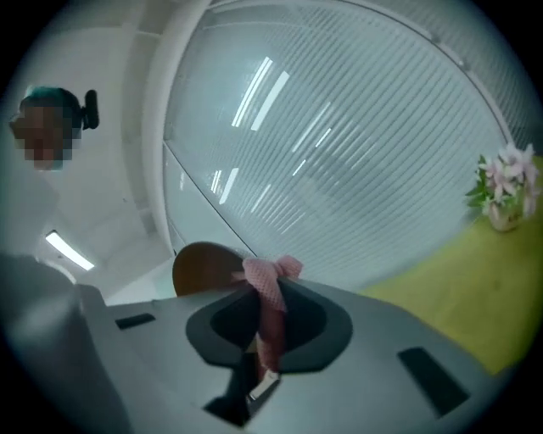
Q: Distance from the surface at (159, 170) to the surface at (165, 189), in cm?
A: approx. 20.4cm
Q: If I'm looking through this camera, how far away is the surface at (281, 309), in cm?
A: approx. 9.4cm
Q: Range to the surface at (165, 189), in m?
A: approx. 1.109m
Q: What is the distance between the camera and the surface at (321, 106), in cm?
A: approx. 27.5cm
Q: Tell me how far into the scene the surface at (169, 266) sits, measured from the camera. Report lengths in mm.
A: approx. 2299mm
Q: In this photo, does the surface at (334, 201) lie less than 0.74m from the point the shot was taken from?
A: yes
